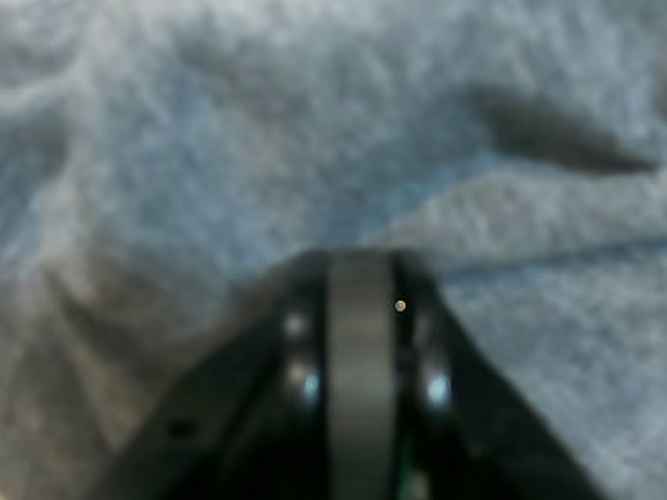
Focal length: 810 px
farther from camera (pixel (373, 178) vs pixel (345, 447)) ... Pixel (373, 178)
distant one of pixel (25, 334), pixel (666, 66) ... Pixel (25, 334)
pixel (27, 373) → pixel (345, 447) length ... 7 cm
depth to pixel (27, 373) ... 13 cm
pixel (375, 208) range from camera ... 12 cm
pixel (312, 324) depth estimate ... 10 cm
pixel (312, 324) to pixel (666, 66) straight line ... 6 cm
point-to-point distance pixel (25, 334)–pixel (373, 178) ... 6 cm
